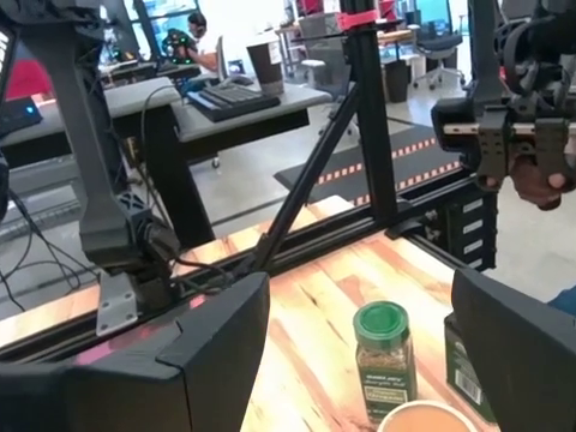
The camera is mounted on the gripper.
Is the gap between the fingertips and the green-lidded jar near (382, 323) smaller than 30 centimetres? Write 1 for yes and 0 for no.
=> 1
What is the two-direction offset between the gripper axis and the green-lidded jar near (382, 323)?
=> right: 3.0 centimetres and down: 12.5 centimetres
